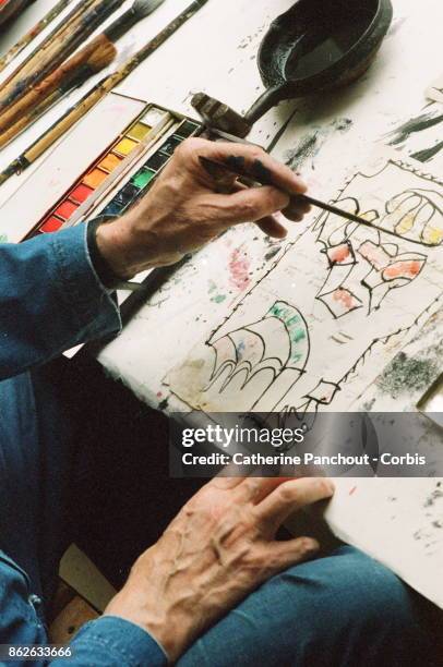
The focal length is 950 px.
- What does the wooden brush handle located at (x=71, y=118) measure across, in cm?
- I'd put it at 1.2 cm.
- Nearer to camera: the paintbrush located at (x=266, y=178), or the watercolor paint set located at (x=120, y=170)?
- Pretty sure it's the paintbrush.
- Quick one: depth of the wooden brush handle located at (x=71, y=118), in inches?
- The camera is 35.7 in from the wooden brush handle located at (x=71, y=118).
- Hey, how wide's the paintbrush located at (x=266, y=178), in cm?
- Maybe 0.9 cm.
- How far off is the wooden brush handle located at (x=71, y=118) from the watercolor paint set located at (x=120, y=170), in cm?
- That's roughly 13.0 cm.
